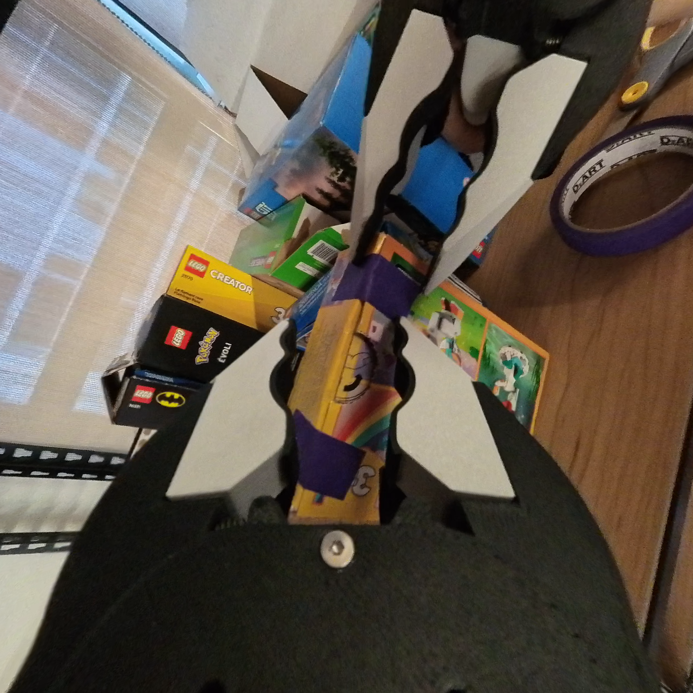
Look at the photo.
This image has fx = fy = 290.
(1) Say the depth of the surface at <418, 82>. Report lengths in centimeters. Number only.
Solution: 12.5
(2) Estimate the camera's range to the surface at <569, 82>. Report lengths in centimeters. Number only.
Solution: 11.3
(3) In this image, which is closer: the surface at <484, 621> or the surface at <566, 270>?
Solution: surface at <484, 621>
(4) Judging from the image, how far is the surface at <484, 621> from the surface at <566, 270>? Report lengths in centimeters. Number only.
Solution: 29.9
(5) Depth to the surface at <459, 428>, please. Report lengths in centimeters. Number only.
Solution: 7.7
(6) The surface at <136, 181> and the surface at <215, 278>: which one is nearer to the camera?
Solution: surface at <215, 278>
